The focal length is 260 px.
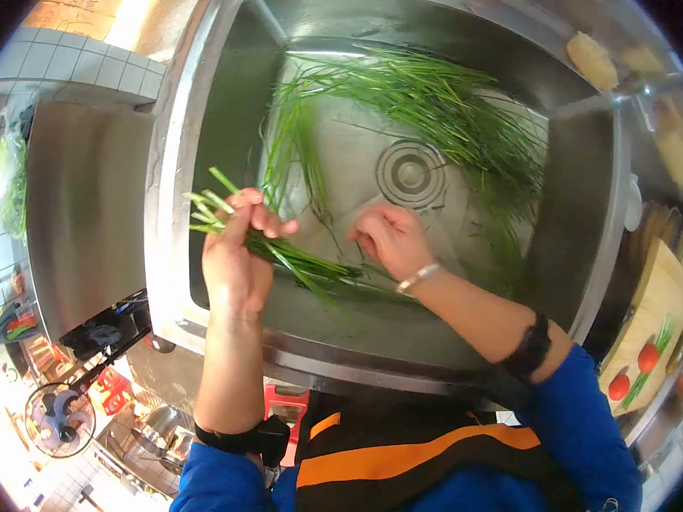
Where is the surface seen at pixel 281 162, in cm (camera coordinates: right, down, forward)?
(-9.0, -14.3, 37.5)

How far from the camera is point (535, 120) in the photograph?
0.310 m

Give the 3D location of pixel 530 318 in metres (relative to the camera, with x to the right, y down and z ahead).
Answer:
(0.196, 0.062, 0.212)

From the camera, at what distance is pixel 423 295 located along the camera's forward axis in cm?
24.9

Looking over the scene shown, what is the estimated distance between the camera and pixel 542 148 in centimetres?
31.8

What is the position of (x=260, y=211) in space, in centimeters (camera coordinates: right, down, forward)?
(-7.4, -4.1, 22.9)

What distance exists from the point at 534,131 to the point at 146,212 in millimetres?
587

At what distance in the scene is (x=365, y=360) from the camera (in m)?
0.281

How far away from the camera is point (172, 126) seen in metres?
0.231

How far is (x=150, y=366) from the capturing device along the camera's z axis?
138.6 centimetres

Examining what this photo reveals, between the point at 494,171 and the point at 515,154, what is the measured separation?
0.177 feet

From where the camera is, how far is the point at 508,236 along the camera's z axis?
0.360 metres

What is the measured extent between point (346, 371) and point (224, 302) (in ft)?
0.537

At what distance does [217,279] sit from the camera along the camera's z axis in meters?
0.199

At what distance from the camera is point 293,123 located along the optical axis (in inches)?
14.06

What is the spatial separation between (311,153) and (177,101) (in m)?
0.210

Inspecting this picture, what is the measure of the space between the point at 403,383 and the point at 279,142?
1.244ft
